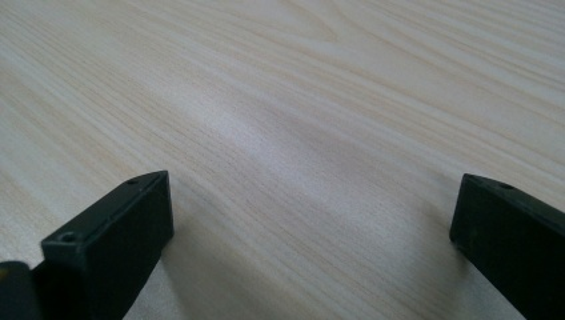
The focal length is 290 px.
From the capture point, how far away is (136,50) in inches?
5.37

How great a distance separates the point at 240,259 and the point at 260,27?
0.110 m

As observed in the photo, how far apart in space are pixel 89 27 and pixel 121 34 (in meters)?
0.018

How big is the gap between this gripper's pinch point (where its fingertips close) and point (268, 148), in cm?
1.8

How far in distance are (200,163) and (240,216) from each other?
2.6 cm

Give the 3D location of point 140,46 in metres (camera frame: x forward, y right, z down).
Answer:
(0.138, -0.068, -0.054)

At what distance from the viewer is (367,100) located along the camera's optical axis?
12.3cm

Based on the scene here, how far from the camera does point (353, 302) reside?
8.9cm

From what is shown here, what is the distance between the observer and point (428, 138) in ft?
0.378

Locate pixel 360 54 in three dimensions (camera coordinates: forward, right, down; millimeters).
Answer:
(135, 37, -50)

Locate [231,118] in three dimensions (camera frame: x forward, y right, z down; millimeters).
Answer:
(119, -21, -17)

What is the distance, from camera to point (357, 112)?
0.121 metres

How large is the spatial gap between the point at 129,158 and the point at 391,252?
101 mm

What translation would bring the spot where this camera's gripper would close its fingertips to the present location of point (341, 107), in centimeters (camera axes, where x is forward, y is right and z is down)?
(0.9, 1.6, -2.9)

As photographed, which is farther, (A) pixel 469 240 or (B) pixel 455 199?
(B) pixel 455 199

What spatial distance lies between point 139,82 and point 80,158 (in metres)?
0.040

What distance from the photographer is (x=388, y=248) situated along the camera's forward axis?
9.6cm

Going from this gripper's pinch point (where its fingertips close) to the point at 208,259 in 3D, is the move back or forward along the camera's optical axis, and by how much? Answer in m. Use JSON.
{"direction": "back", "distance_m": 0.018}

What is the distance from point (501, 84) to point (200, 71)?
0.134 meters

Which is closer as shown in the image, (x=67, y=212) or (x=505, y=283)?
(x=505, y=283)

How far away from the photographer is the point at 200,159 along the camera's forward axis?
0.111m

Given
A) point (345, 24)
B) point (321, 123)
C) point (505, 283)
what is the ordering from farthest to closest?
1. point (345, 24)
2. point (321, 123)
3. point (505, 283)

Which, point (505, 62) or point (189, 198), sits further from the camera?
point (505, 62)

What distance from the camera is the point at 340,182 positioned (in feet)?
0.351

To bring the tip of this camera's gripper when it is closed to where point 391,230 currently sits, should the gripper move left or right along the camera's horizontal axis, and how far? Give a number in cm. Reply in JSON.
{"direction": "right", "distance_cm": 2.9}

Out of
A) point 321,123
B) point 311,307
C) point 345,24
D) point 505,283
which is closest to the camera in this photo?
point 505,283

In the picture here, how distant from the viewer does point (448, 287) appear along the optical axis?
0.091m
